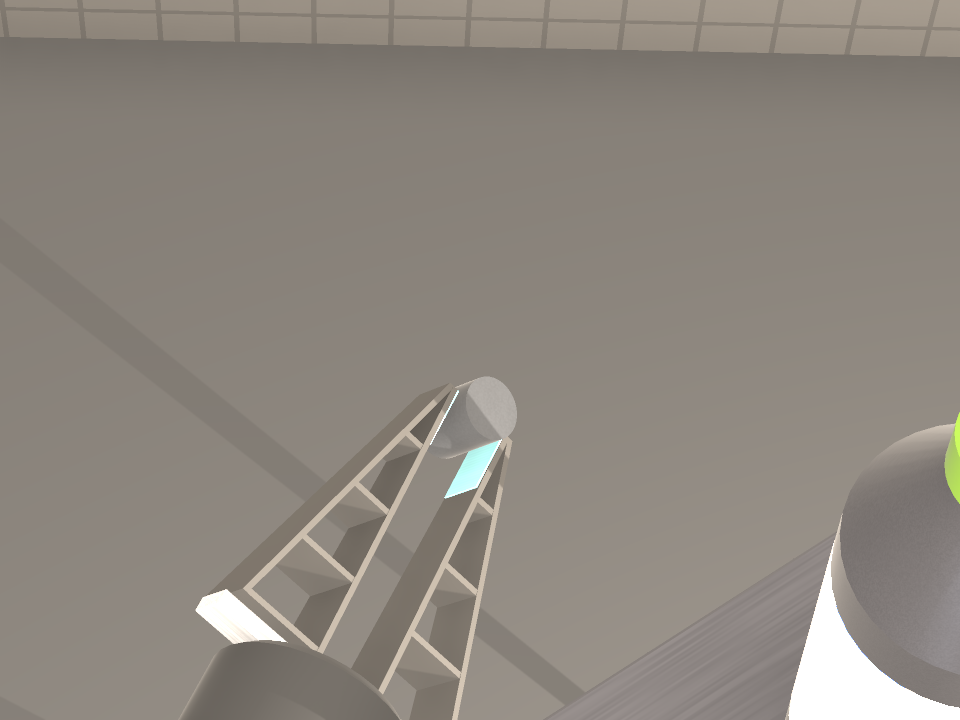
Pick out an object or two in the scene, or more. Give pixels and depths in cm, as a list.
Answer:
- cylinder (475, 418): 100.0 cm

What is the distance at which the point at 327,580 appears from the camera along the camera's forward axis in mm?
960

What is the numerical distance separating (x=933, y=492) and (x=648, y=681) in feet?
0.473

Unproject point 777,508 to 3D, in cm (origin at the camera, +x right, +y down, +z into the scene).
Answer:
(10.7, 5.3, 113.2)

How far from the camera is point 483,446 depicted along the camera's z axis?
1.017 metres

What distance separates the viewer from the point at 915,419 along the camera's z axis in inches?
45.47

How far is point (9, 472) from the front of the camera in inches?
44.40

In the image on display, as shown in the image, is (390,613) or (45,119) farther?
(45,119)

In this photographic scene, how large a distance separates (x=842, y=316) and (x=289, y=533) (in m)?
0.304

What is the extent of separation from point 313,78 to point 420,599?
1.040 ft

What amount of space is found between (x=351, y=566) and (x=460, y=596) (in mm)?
44

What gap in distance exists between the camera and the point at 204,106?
1218 mm

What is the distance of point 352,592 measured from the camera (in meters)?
0.954

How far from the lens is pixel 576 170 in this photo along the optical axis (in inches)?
47.60

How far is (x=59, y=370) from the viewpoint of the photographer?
115.2 centimetres

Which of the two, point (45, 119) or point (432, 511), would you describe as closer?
point (432, 511)

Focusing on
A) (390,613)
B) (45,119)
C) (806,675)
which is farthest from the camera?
(45,119)

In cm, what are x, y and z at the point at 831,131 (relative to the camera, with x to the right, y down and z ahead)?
(13.6, -8.9, 122.4)
